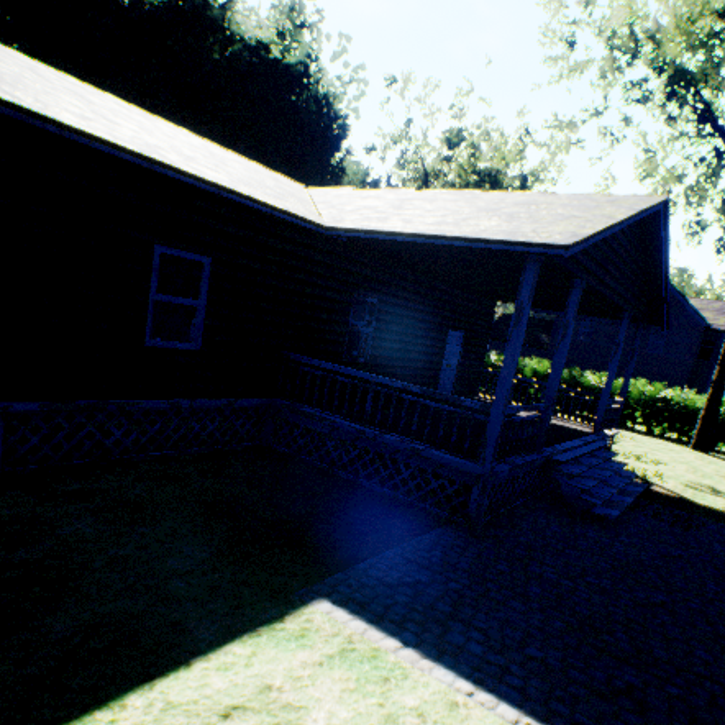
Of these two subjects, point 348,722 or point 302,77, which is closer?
point 348,722

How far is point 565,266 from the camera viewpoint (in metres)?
8.90

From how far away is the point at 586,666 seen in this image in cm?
491

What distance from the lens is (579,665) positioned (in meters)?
4.93

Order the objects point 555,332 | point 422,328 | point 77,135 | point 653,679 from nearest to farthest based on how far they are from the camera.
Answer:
1. point 653,679
2. point 77,135
3. point 422,328
4. point 555,332

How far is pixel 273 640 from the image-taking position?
4640 millimetres

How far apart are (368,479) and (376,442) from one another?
1001mm

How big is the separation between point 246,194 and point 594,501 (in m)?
8.32

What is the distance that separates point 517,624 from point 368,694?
225 centimetres

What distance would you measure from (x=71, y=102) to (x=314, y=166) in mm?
37340

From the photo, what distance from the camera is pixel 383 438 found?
364 inches

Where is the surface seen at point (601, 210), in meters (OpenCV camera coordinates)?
(4.45, -2.76, 9.87)

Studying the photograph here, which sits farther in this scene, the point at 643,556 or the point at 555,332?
the point at 555,332

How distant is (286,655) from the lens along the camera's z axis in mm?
4453

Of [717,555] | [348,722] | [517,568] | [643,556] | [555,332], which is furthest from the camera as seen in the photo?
[555,332]

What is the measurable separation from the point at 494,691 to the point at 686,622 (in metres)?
3.54

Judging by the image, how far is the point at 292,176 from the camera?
44093 millimetres

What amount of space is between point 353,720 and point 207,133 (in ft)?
143

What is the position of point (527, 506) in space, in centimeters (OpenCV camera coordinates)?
(332, 290, 1006)

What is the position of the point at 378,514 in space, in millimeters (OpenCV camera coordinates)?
(273, 2493, 8299)

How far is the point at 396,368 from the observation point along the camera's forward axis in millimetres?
14608

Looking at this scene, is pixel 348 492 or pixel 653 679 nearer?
pixel 653 679

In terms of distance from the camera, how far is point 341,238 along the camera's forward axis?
10.1 metres
